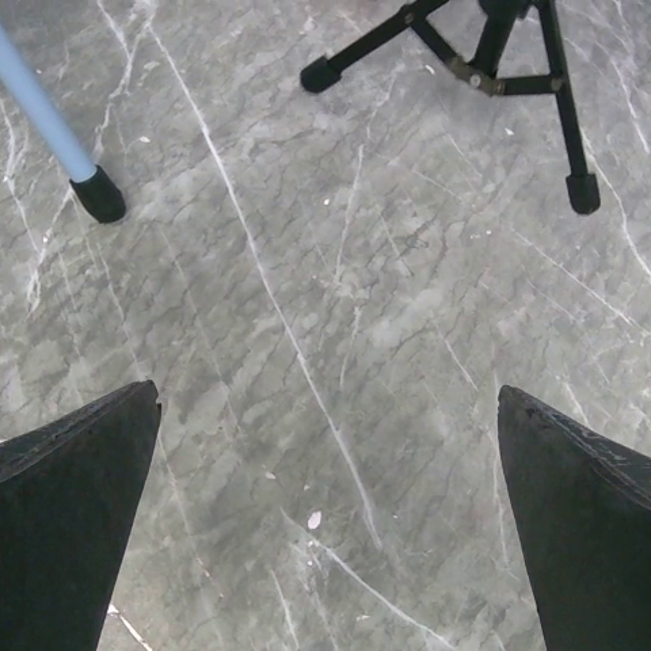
The axial distance from the jaws to the tripod is 9 inches.
Relative to the end effector, the tripod falls on the right.
